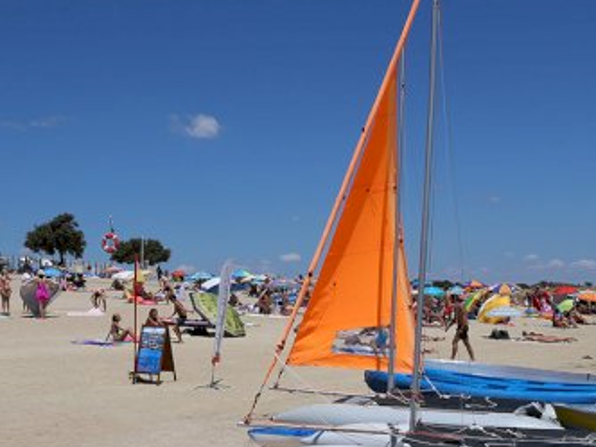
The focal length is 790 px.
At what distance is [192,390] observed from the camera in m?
16.4

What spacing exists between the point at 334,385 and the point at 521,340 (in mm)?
18775

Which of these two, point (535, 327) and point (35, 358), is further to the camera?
point (535, 327)

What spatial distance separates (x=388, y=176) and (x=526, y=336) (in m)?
25.6

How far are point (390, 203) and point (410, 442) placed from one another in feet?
13.6

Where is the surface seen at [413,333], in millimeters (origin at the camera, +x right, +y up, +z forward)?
(1787, -1706, 12281)

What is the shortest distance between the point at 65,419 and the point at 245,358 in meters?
10.5

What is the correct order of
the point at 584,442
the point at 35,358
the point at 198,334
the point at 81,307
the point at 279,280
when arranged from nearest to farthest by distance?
the point at 584,442 < the point at 35,358 < the point at 198,334 < the point at 81,307 < the point at 279,280

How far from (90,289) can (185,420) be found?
5260 centimetres

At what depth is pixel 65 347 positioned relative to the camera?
23540mm

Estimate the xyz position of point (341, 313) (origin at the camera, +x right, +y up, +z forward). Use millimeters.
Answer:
(694, -1441, 12610)

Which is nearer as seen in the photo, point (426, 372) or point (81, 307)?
point (426, 372)

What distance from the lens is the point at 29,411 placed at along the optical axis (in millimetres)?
13322

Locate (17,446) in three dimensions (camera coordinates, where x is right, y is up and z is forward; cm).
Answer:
(-389, -308, 1072)

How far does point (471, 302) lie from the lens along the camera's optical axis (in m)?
49.5

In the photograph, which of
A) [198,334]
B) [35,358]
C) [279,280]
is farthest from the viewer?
[279,280]

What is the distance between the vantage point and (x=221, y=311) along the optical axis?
53.0 ft

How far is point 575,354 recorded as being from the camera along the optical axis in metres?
29.6

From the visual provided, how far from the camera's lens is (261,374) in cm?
1961

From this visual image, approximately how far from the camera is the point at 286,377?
19.3 m

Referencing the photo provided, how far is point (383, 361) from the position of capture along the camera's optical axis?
13.1 metres

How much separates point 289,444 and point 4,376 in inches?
356

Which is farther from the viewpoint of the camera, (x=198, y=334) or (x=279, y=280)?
(x=279, y=280)
